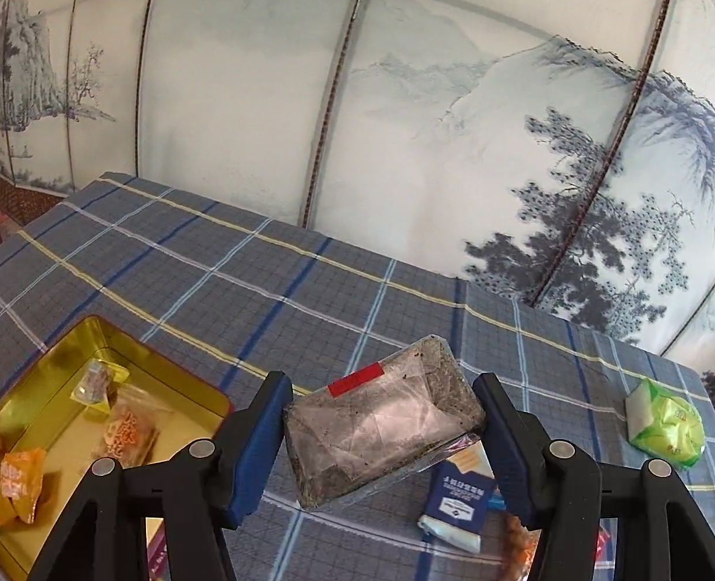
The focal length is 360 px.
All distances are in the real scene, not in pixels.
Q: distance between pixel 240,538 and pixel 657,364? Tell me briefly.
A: Taking depth into account, pixel 240,538 and pixel 657,364 are 72.0cm apart.
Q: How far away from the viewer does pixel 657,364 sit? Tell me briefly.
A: The range from the camera to pixel 657,364 is 49.5cm.
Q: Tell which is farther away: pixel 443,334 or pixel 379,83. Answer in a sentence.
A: Out of pixel 443,334 and pixel 379,83, the one further from the camera is pixel 379,83.
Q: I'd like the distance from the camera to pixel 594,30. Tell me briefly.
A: In camera coordinates, pixel 594,30 has a depth of 36.7cm.
